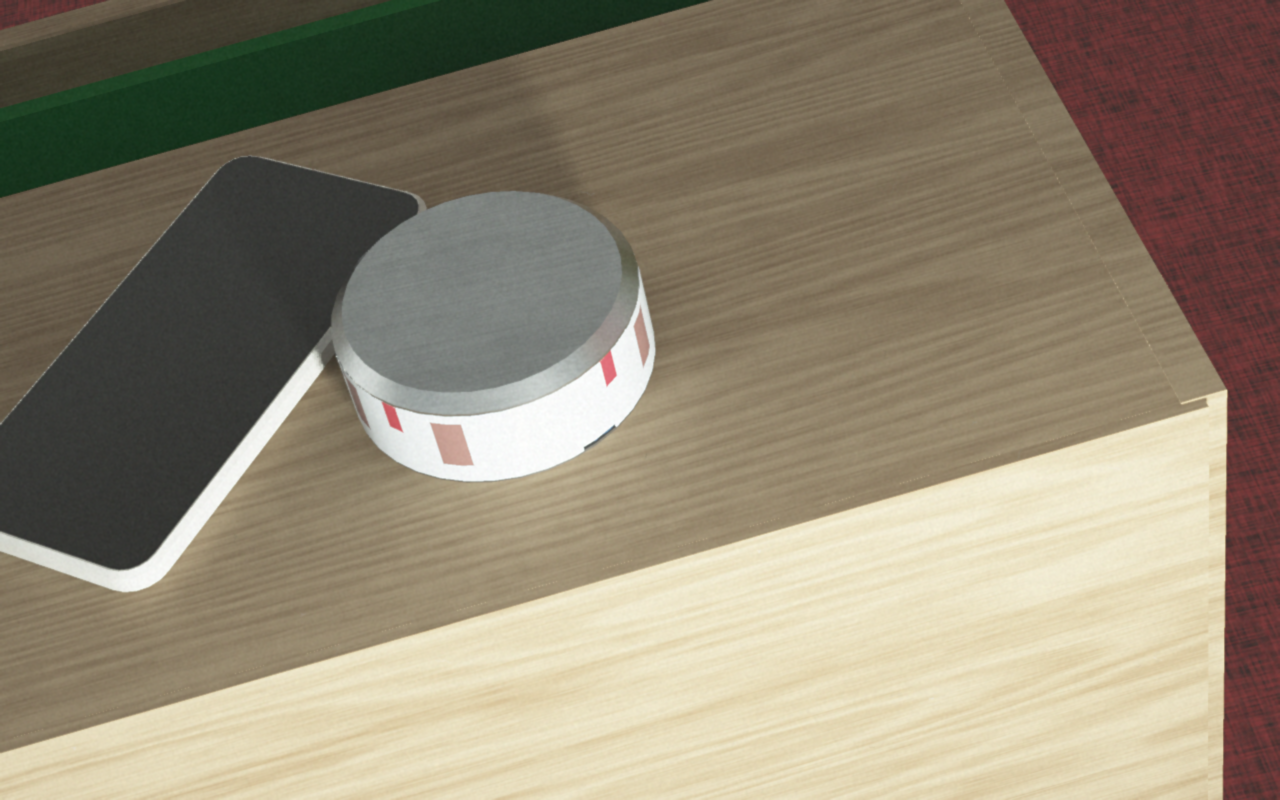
**Question:** Find the depth of the surface at (200,183). Measure in millimeters. Answer in a sentence.
**Answer:** I'd estimate 769 mm.

**Question:** Distance of the can at (494,336) from the lens? Measure in millimeters. Answer in a sentence.
**Answer:** It's about 650 mm away.

**Question:** What's the camera's distance to the phone at (185,371)? Measure in millimeters. Answer in a sentence.
**Answer:** It's 699 mm away.

**Question:** Distance between the can at (494,336) and the phone at (185,371) please
Measure in millimeters. Answer in a sentence.
**Answer:** The distance is about 104 mm.

**Question:** How far does the surface at (1159,618) lie from the point of view of this shot? Measure in millimeters. Answer in a sentence.
**Answer:** It's 697 mm away.

**Question:** how far away is the surface at (1159,618) from the surface at (1140,373)
Measure in millimeters. Tell me briefly.
**Answer:** Somewhere around 84 mm.

**Question:** How far does the camera sit from the surface at (1140,373)? Measure in millimeters. Answer in a sentence.
**Answer:** It's about 650 mm away.

**Question:** How far is it from the surface at (1051,354) over to the surface at (285,621)? Measure in millimeters. Answer in a sentence.
**Answer:** The distance is about 215 mm.

